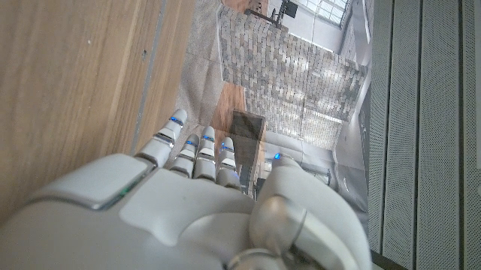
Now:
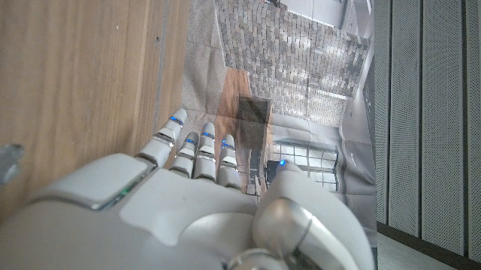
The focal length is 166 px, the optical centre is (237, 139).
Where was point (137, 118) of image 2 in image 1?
[111, 129]
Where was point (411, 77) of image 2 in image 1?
[409, 106]
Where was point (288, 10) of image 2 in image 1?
[289, 33]
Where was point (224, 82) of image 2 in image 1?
[219, 95]
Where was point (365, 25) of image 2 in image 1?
[363, 53]
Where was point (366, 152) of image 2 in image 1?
[359, 178]
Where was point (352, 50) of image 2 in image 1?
[350, 76]
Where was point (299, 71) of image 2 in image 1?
[295, 91]
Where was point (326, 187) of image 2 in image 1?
hidden
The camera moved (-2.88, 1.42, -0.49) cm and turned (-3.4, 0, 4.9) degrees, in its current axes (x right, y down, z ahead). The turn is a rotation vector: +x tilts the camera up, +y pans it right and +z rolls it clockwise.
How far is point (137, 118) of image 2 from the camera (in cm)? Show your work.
Match in image 1: (111, 129)
Lens distortion: small
Without the rotation = (111, 129) rotated by (3.4, 0, -4.9) degrees = (110, 130)
Parallax in x = 110 − 137 = -27 px
Pixels from centre = 110 − 237 = -127 px
Depth = (focal length × move right − pixels from centre × move ahead) ÷ parallax = (166 × (-2.88) − (-127) × (-0.49)) ÷ (-27) = (-478.08 − 62.23) ÷ (-27) = -540.31 ÷ (-27) = 20.0 cm
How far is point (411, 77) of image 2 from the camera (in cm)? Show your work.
Match in image 1: (409, 106)
Lens distortion: small, but non-square pixels can throw off triangulation
Estimated depth ≈ 123.1 cm
